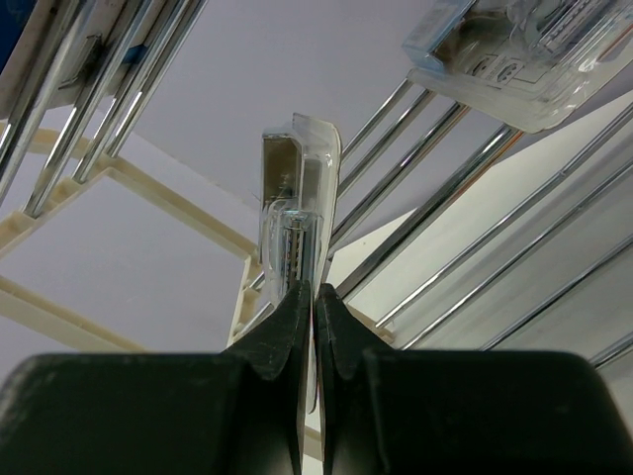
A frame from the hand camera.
the spot at pixel (x=453, y=145) distance from viewpoint ... 50 cm
the spot at pixel (x=246, y=71) depth value ... 49 cm
estimated depth of the spot at pixel (x=263, y=14) ... 42 cm
the spot at pixel (x=419, y=35) range from camera ... 27 cm
